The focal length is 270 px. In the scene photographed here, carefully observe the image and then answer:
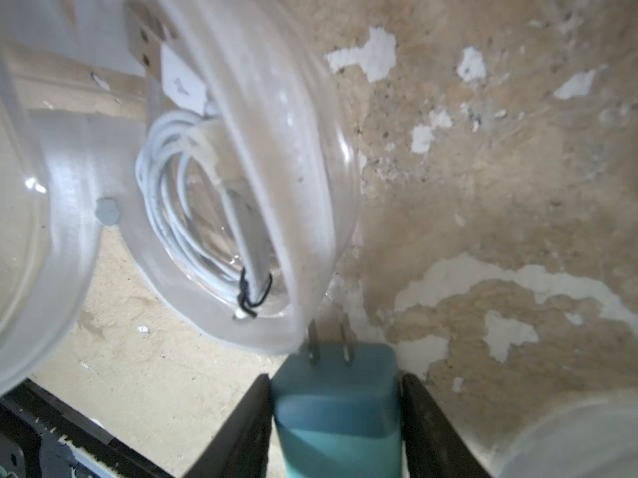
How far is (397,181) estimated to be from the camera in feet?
0.28

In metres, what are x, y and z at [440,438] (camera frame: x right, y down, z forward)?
(0.030, 0.046, 0.065)

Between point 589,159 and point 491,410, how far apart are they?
0.08m

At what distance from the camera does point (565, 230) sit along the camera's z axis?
7.3 cm

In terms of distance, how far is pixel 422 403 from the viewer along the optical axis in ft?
0.25

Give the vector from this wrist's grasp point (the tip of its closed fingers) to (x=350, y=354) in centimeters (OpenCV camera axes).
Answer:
(0.5, -1.1, 0.2)

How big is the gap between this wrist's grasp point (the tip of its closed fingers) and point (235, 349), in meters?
0.05

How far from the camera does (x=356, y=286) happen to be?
0.10 metres

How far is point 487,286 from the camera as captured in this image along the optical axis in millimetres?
83

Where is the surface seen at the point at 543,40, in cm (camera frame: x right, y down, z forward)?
(5.9, -4.9, 6.7)

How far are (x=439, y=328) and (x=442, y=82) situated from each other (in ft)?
0.24

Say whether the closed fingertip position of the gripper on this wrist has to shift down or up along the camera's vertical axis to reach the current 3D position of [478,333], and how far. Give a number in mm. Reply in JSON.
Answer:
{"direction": "up", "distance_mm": 21}

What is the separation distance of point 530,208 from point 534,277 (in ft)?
0.06

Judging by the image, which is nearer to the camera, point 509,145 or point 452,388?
point 509,145

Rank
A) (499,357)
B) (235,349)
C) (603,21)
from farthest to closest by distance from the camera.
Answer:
(235,349), (499,357), (603,21)

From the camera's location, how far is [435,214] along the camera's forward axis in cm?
8.4

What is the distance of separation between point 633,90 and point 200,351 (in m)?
0.17

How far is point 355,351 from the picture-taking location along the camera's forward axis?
9.8cm

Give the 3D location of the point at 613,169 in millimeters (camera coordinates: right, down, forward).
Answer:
(79, -17, 67)

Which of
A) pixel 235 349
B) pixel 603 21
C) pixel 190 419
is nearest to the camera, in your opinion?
pixel 603 21

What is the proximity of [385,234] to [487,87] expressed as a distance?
0.161ft

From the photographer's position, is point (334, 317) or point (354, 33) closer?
point (354, 33)

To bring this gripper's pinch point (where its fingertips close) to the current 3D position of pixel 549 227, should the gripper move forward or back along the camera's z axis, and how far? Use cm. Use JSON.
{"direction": "back", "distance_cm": 2.1}

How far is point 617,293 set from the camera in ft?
0.23

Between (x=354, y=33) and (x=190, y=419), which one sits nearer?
(x=354, y=33)

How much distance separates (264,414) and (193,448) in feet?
0.33

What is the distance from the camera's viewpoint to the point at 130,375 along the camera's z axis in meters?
0.16
